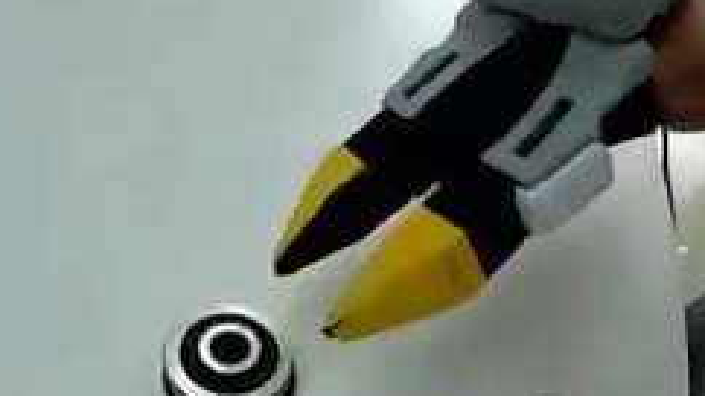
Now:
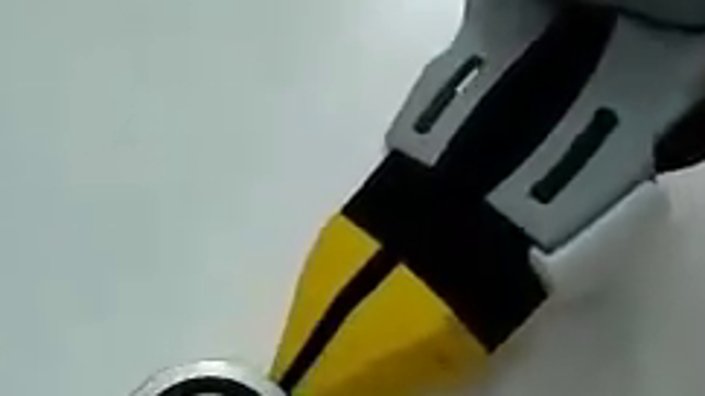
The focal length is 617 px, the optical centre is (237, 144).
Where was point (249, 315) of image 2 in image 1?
[253, 282]
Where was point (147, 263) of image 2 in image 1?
[177, 240]
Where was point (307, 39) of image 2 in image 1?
[310, 81]
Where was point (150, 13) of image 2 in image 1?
[181, 47]
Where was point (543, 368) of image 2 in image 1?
[470, 339]
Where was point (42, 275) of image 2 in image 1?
[95, 243]
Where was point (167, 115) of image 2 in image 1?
[195, 132]
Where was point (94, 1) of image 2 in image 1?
[134, 32]
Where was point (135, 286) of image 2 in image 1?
[168, 256]
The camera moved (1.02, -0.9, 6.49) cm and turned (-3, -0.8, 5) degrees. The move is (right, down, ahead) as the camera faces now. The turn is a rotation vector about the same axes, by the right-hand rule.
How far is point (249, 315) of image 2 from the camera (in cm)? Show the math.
Same point in image 1: (253, 282)
Lens distortion: small
Without the rotation = (253, 282) rotated by (3, 0.8, -5) degrees = (272, 246)
Shift in y = 246 - 315 = -69 px
Pixels from centre = 246 - 144 = 102 px
Depth = (focal length * move down - pixels from centre * move ahead) / shift = (617 * (-0.9) - 102 * 6.49) / (-69) = (-555.3 - 661.98) / (-69) = -1217.28 / (-69) = 17.6 cm
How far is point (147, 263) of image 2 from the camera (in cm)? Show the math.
Same point in image 1: (177, 240)
Lens distortion: small
Without the rotation = (177, 240) rotated by (3, 0.8, -5) degrees = (193, 212)
Shift in y = 212 - 263 = -51 px
Pixels from centre = 212 - 144 = 68 px
Depth = (focal length * move down - pixels from centre * move ahead) / shift = (617 * (-0.9) - 68 * 6.49) / (-51) = (-555.3 - 441.32) / (-51) = -996.62 / (-51) = 19.5 cm
